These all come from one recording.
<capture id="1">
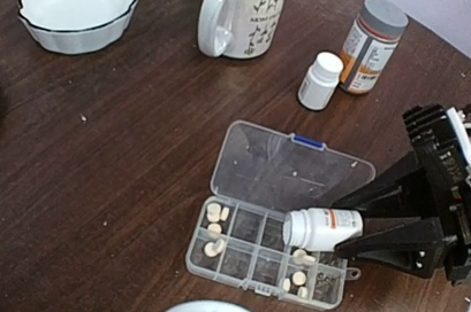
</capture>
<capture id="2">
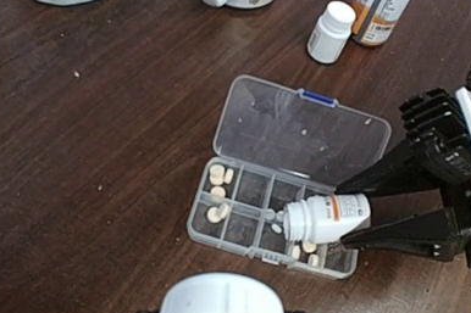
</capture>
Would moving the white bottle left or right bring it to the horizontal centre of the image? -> left
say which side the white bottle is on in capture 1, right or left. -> right
